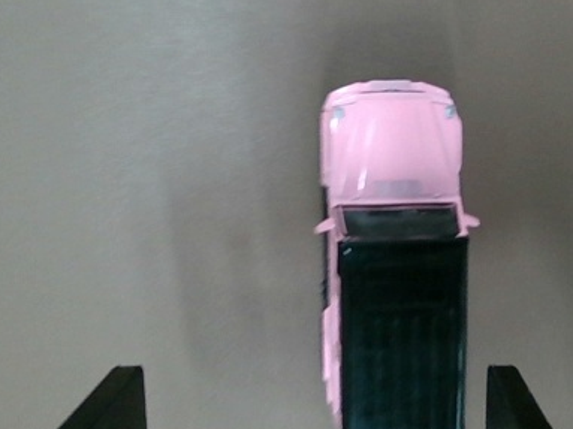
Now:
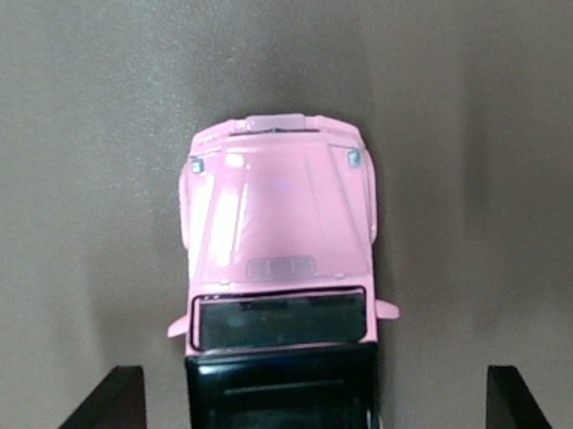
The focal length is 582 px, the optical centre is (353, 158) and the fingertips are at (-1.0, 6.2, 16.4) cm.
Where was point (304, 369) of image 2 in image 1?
[419, 253]
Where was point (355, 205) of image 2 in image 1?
[449, 146]
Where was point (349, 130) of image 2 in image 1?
[442, 93]
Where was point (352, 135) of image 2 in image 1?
[445, 96]
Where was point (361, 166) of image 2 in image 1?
[453, 118]
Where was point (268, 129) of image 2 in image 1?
[387, 89]
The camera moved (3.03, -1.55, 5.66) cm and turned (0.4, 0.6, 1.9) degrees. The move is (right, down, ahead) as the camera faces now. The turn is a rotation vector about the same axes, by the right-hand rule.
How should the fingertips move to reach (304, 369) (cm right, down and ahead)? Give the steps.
Match in image 1: (419, 253)
Lens distortion: small
Without the rotation = (419, 253) rotated by (-0.4, -0.6, -1.9) degrees = (416, 255)
Shift in y = 255 − 369 = -114 px
Pixels from centre = 255 − 158 = 97 px
Depth = (focal length × move down − pixels from centre × move ahead) / shift = (582 × (-1.55) − 97 × 5.66) / (-114) = (-902.1 − 549.02) / (-114) = -1451.12 / (-114) = 12.7 cm
Right of the camera = (x − centre x) × depth / focal length = (304 − 353) × 12.7 / 582 = -1.1 cm
Down from the camera = (y − centre y) × depth / focal length = (369 − 158) × 12.7 / 582 = 4.6 cm
Offset = (right, down, depth) − fingertips = (-1.1, 4.6, 12.7) − (-1.0, 6.2, 16.4) = (-0.1, -1.6, -3.7) cm
Between the fingers? no
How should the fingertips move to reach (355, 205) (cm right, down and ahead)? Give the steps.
Match in image 1: (449, 146)
Lens distortion: small
Without the rotation = (449, 146) rotated by (-0.4, -0.6, -1.9) degrees = (442, 147)
Shift in x = 442 − 355 = 87 px
Pixels from centre = 442 − 353 = 89 px
Depth = (focal length × move right − pixels from centre × move ahead) / shift = (582 × 3.03 − 89 × 5.66) / 87 = (1763.46 − 503.74) / 87 = 1259.72 / 87 = 14.5 cm
Right of the camera = (x − centre x) × depth / focal length = (355 − 353) × 14.5 / 582 = 0.0 cm
Down from the camera = (y − centre y) × depth / focal length = (205 − 158) × 14.5 / 582 = 1.2 cm
Offset = (right, down, depth) − fingertips = (0.0, 1.2, 14.5) − (-1.0, 6.2, 16.4) = (1.0, -5.0, -1.9) cm
Between the fingers? no
